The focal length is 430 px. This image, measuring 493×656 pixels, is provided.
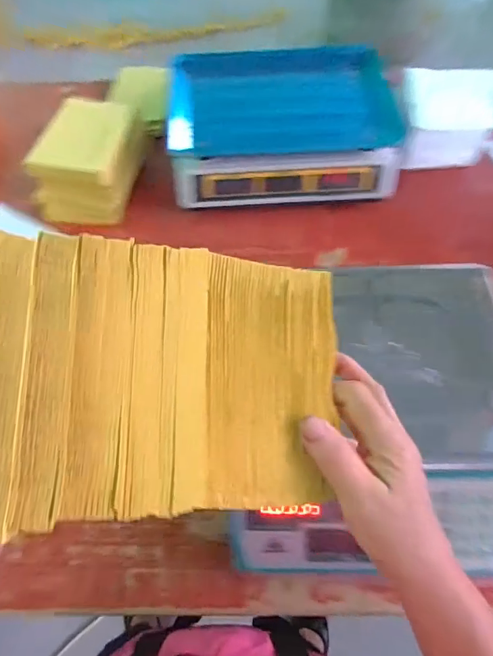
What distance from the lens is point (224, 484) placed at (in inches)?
9.84

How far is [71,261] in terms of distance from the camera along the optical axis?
24.7cm

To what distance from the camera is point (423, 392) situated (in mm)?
442

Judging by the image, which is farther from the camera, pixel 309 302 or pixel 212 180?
pixel 212 180

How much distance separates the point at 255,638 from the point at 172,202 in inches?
22.29

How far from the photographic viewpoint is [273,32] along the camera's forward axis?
2.244 metres

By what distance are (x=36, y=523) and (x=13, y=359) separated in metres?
0.085

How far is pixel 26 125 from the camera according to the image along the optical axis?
849 mm

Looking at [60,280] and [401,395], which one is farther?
[401,395]

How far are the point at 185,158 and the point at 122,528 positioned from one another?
1.598 ft

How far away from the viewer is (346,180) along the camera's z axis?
0.649 meters

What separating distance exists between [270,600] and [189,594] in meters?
0.085

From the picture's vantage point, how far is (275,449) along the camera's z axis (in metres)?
0.271

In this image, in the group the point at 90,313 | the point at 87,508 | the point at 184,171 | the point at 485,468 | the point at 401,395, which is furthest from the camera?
the point at 184,171

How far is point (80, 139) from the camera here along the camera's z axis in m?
0.645

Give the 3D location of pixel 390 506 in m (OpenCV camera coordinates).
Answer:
(0.085, 0.106, 0.258)

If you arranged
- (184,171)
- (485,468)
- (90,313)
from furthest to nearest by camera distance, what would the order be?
(184,171)
(485,468)
(90,313)

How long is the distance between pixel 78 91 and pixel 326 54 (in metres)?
0.481

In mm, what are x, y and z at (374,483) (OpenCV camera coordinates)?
(78, 95, 264)

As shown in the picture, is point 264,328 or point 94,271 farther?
point 264,328

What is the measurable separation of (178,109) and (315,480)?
576mm

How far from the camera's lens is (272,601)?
1.380 ft

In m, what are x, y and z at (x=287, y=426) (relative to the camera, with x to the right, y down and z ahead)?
(0.026, 0.064, 0.278)
